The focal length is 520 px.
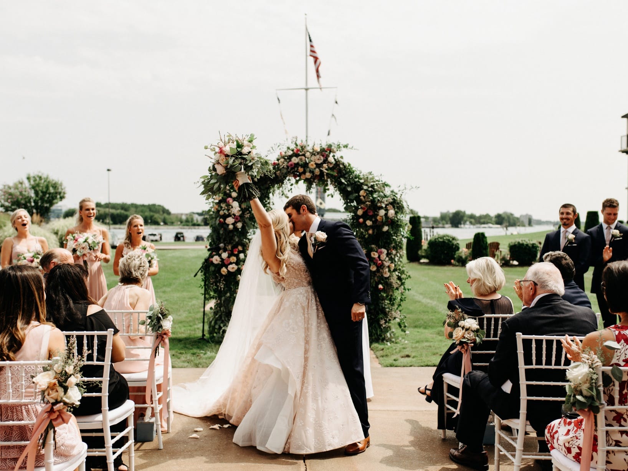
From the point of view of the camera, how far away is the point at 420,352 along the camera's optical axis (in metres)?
8.08

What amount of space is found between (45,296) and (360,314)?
2461 mm

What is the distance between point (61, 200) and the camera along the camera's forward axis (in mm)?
40752

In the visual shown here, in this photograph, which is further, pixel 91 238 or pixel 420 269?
pixel 420 269

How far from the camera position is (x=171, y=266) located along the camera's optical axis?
21717 mm

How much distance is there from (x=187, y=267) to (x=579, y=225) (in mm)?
22234

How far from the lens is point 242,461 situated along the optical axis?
4.12 m

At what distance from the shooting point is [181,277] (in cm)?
1890

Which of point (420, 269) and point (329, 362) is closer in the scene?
point (329, 362)

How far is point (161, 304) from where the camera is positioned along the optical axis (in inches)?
171

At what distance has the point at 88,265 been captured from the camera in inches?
277

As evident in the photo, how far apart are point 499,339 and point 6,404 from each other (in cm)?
301

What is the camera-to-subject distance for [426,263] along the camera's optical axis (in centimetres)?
2498

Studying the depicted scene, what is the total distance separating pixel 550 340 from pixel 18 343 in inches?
129

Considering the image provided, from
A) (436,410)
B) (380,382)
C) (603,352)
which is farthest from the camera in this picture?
(380,382)

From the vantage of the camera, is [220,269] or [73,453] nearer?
[73,453]

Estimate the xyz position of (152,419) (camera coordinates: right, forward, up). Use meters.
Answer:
(-1.46, 4.72, -1.67)

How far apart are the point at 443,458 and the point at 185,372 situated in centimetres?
380

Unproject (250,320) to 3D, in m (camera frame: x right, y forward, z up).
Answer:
(-0.66, 5.40, -0.88)

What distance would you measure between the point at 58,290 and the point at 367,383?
3.44m

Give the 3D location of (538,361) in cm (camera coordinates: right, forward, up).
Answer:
(150, 352, -84)

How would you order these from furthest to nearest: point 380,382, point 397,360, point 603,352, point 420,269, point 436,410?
point 420,269
point 397,360
point 380,382
point 436,410
point 603,352

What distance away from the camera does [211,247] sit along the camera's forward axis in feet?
29.0
